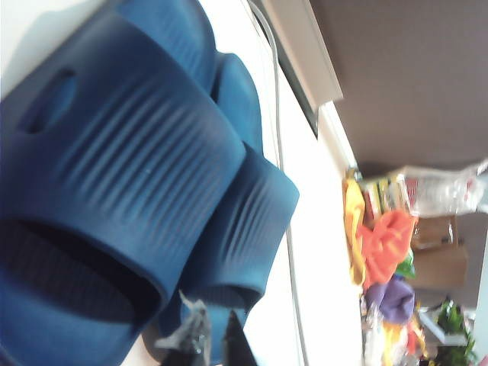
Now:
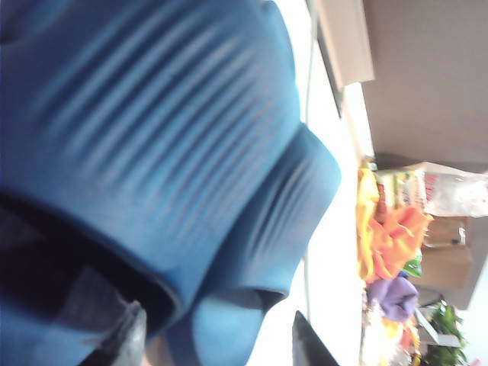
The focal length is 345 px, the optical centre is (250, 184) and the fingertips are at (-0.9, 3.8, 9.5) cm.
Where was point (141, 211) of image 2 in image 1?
[128, 227]
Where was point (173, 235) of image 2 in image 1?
[152, 242]
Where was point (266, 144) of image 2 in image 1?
[217, 172]
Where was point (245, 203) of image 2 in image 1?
[208, 217]
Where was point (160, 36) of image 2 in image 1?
[132, 114]
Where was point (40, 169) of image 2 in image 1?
[62, 206]
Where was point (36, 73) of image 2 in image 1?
[56, 148]
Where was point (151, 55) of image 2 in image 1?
[127, 126]
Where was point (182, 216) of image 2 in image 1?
[158, 229]
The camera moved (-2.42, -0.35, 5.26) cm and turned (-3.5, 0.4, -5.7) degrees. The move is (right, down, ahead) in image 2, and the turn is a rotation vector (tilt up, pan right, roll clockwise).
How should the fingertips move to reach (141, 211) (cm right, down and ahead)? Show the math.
Match in image 1: (128, 227)
Lens distortion: small
With the camera's turn undone = (128, 227) rotated by (3.5, -0.4, 5.7) degrees = (123, 193)
Shift in x = 123 - 141 = -18 px
Pixels from centre = 123 - 250 = -127 px
Depth = (focal length · move right - pixels from centre · move ahead) / shift = (345 · (-2.42) - (-127) · 5.26) / (-18) = (-834.9 - (-668.02)) / (-18) = -166.88 / (-18) = 9.3 cm
Right of the camera = (x - centre x) · depth / focal length = (141 - 250) · 9.3 / 345 = -2.9 cm
Down from the camera = (y - centre y) · depth / focal length = (211 - 184) · 9.3 / 345 = 0.7 cm
Offset = (right, down, depth) - fingertips = (-2.9, 0.7, 9.3) - (-0.9, 3.8, 9.5) = (-2.0, -3.1, -0.2) cm
Between the fingers? no
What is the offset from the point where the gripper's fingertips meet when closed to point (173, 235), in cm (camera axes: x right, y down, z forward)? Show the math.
Match in image 1: (152, 242)
Lens distortion: small
With the camera's turn undone = (152, 242) rotated by (3.5, -0.4, 5.7) degrees = (146, 211)
Shift in x = 146 - 173 = -27 px
Pixels from centre = 146 - 250 = -104 px
Depth = (focal length · move right - pixels from centre · move ahead) / shift = (345 · (-2.42) - (-104) · 5.26) / (-27) = (-834.9 - (-547.04)) / (-27) = -287.86 / (-27) = 10.7 cm
Right of the camera = (x - centre x) · depth / focal length = (173 - 250) · 10.7 / 345 = -2.4 cm
Down from the camera = (y - centre y) · depth / focal length = (235 - 184) · 10.7 / 345 = 1.6 cm
Offset = (right, down, depth) - fingertips = (-2.4, 1.6, 10.7) - (-0.9, 3.8, 9.5) = (-1.5, -2.2, 1.2) cm
Between the fingers? no
